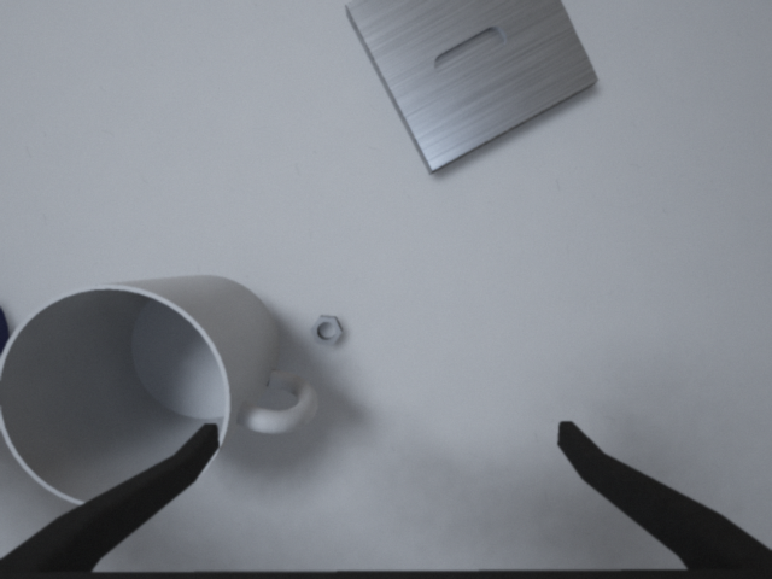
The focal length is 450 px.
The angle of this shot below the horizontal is 85 degrees.
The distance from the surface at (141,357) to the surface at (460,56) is 10.0 inches.
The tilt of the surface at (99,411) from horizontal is 89 degrees.
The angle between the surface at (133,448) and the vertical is 1 degree.
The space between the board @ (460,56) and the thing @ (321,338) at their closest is 4.0 inches.
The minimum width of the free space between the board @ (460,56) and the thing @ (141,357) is 4.9 inches.
